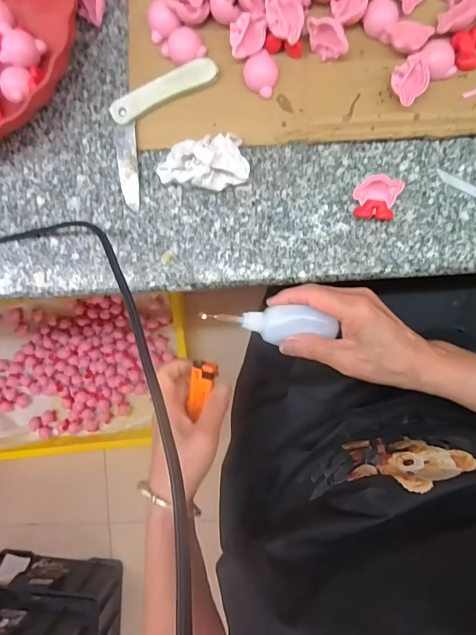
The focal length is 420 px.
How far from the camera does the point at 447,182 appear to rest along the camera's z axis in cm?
34.1

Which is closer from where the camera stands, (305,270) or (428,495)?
(428,495)

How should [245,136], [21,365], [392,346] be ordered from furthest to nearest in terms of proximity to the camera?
[21,365] → [245,136] → [392,346]

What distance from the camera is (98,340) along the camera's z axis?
3.740ft

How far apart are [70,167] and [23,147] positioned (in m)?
0.049

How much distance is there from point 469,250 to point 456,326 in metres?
0.140

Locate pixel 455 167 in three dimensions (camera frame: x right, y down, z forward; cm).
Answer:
(18.1, -12.5, 34.0)

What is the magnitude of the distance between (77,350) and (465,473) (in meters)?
1.038

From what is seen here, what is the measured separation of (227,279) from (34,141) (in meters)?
0.217

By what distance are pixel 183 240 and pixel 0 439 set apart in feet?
3.361

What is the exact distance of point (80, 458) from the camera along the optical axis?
4.012 ft

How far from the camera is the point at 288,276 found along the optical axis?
0.362 meters

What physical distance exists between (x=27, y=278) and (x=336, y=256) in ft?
0.918

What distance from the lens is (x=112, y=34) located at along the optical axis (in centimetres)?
37.3

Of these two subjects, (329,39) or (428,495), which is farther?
(329,39)

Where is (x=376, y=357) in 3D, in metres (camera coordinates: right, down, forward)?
(0.109, 0.032, 0.327)

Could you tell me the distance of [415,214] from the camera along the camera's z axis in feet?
1.133

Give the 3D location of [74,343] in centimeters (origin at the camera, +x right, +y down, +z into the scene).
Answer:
(-43.3, 6.9, 114.4)

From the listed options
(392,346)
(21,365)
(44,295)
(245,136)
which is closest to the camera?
(392,346)

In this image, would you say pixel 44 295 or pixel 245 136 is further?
pixel 44 295

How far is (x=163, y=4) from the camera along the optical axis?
34.6 cm

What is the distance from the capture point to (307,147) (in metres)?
0.354

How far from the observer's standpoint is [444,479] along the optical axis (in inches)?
11.14
